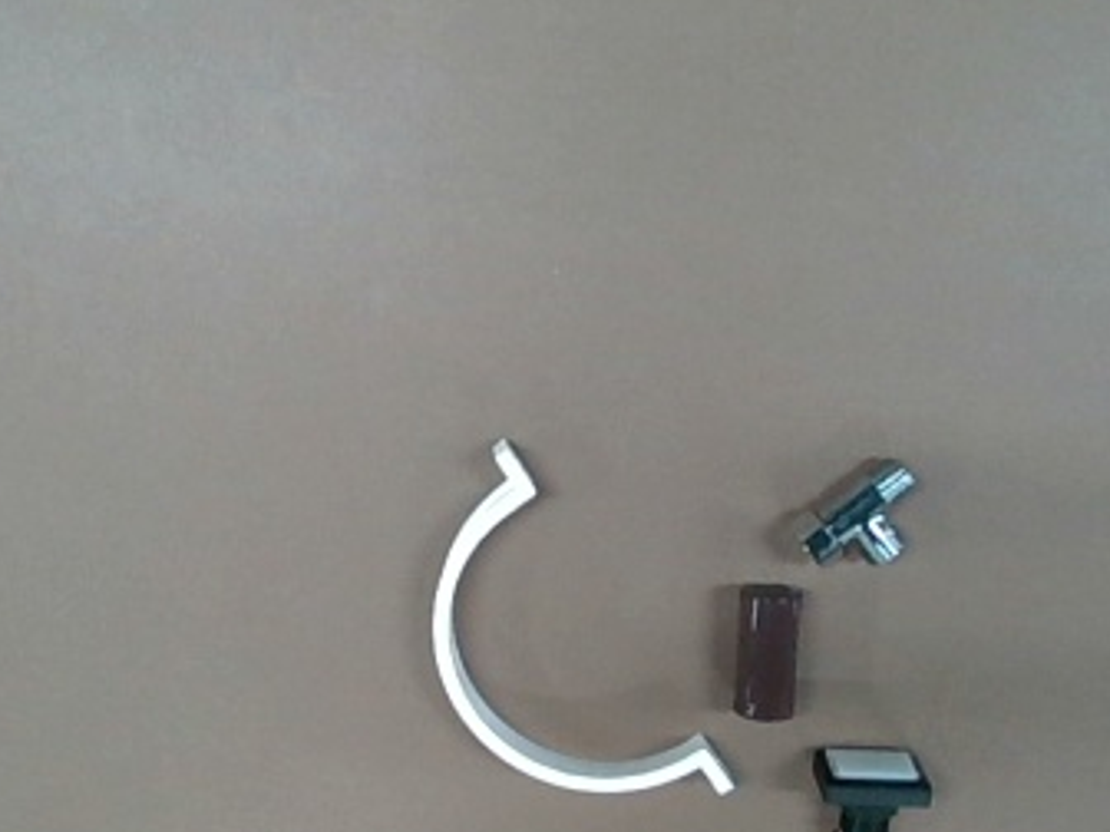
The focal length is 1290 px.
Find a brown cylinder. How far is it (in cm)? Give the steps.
Location: (764, 675)
Endpoints: (761, 721), (772, 586)
Size in the image = sqrt((772 - 761)^2 + (721 - 586)^2) = 135 px
True size ≈ 6.5 cm
Distance from the camera = focal length * true size / size in the image = 1290 * 6.5 / 135 = 62.1 cm
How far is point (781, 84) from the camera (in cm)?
57.2
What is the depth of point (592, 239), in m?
0.590
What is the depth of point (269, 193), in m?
0.595
